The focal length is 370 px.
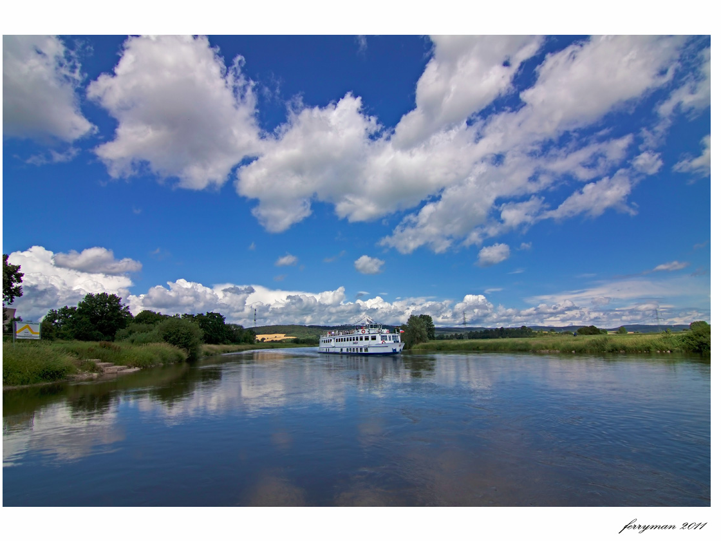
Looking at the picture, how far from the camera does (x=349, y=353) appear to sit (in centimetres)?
7763

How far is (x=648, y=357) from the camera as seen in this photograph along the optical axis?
4403 cm

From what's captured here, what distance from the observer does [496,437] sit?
13385mm

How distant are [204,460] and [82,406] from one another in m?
12.3

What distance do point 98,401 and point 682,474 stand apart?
25.3 metres

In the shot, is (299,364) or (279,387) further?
(299,364)

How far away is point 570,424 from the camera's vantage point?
1532 cm

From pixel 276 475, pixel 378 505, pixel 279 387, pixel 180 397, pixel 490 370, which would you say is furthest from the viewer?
pixel 490 370

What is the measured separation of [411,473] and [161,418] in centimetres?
1237

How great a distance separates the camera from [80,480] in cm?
958

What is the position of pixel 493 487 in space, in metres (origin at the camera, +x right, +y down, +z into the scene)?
(3.23, 5.30, 9.03)

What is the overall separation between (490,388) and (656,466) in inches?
580

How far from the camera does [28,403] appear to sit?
62.8 feet

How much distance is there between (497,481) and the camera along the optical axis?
9.42 metres

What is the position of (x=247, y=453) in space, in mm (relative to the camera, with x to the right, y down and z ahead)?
(-3586, 5831, 11693)

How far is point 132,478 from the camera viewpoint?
9714mm

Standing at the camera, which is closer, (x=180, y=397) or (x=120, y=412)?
(x=120, y=412)

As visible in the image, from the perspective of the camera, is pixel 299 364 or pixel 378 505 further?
pixel 299 364

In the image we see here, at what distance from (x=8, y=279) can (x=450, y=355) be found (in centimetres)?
6065

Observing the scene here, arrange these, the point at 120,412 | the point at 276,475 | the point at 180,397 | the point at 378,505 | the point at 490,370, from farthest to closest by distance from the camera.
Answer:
the point at 490,370
the point at 180,397
the point at 120,412
the point at 276,475
the point at 378,505

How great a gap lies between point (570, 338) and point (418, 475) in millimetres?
72849

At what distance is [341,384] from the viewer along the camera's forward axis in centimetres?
2992

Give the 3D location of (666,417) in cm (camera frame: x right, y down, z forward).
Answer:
(1331, 640, 1624)
